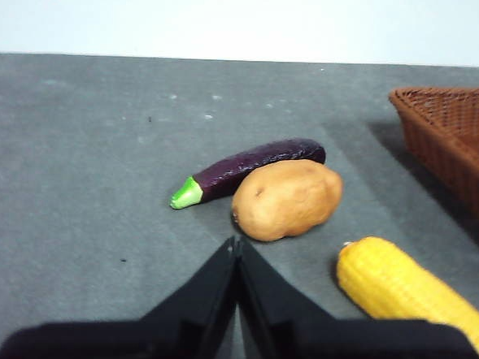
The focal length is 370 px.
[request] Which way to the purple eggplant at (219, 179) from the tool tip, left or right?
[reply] Pretty sure it's left.
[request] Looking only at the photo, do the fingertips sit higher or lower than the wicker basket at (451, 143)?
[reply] The fingertips are lower in the photo.
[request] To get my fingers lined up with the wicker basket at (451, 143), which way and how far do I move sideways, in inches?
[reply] Estimate: 7.8 inches to the right.
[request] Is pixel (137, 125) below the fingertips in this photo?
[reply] No.
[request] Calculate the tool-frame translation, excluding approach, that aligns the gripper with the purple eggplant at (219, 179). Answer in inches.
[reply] To center the purple eggplant at (219, 179) on the tool axis, the gripper moves 0.6 inches to the left and 1.9 inches down.
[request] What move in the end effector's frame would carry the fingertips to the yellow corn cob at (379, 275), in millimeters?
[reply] Move the gripper 90 millimeters to the right, 70 millimeters down and 81 millimeters forward.
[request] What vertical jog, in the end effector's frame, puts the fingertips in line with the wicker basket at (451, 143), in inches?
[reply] For the arm to point straight at the wicker basket at (451, 143), its up/down shift in the tool frame is 0.8 inches down.
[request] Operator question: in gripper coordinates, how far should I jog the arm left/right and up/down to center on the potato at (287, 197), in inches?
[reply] The in-plane displacement from the gripper axis to the potato at (287, 197) amounts to 1.5 inches to the right and 1.7 inches down.
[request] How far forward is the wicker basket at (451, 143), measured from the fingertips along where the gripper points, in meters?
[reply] Around 0.215 meters to go.
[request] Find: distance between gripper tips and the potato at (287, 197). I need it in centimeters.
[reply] I'd put it at 15.1 centimeters.
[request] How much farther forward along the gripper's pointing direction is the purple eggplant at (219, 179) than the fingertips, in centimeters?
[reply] Close to 19.5 centimeters.
